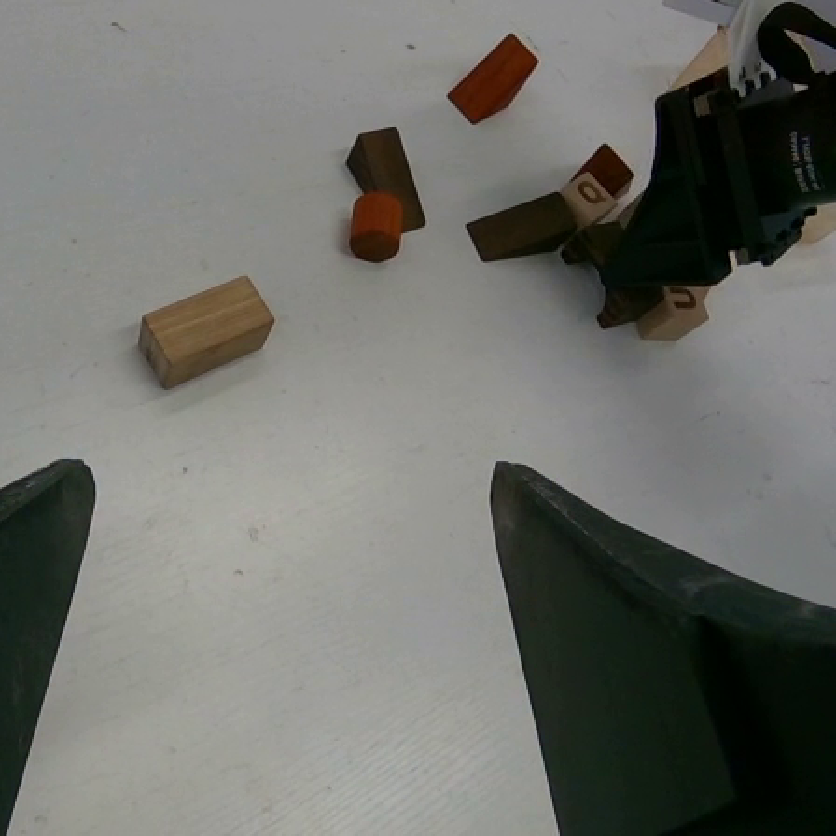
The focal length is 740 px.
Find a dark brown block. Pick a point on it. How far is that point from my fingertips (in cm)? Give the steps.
Where the fingertips would meet: at (288, 477), depth ~ 14.9 cm
Dark brown block: at (379, 168), depth ~ 44.6 cm
Ahead = object depth - fingertip depth = 44.6 - 14.9 = 29.7 cm
Right of the fingertips ~ 4.5 cm
Down from the fingertips ~ -15.4 cm
Total distance = sqrt(ahead**2 + right**2 + down**2) = sqrt(29.7**2 + 4.5**2 + (-15.4)**2) = 33.8 cm
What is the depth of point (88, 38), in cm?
44.6
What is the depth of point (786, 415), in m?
0.483
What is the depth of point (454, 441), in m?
0.404
